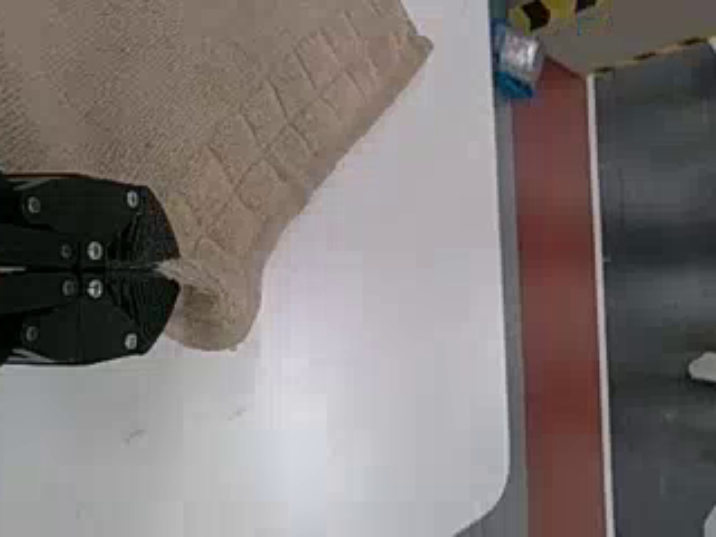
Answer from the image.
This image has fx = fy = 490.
Along the camera's viewing axis, pixel <236, 327> is 24 cm out.
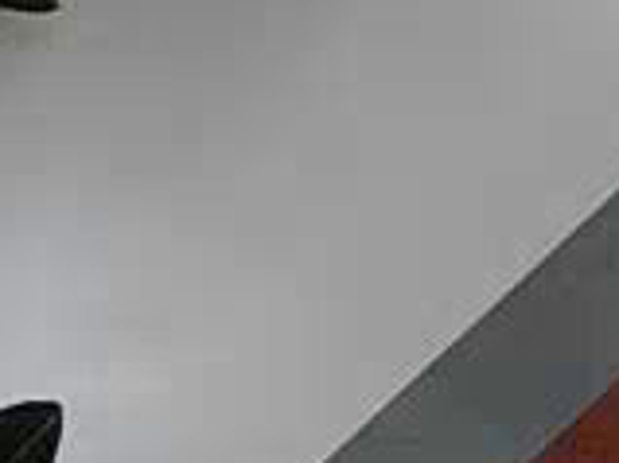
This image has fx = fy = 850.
Along the camera's viewing axis, pixel <617, 274> is 168 cm out.
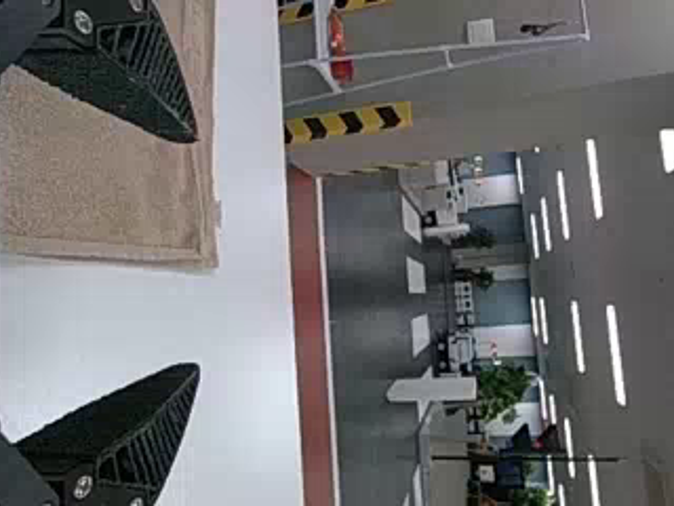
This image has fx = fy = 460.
Along the camera's viewing axis, pixel <519, 338> is 923 cm out.
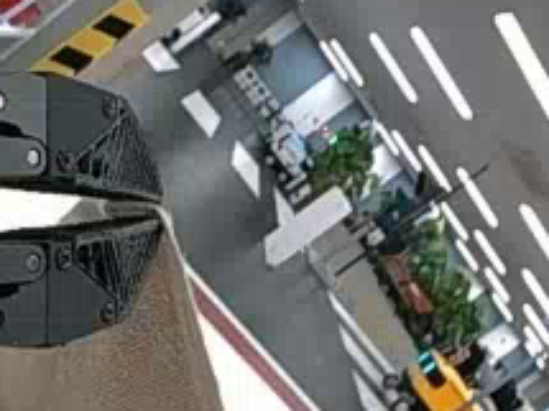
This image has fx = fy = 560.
Along the camera's viewing axis, pixel <310, 75> is 764 cm out.
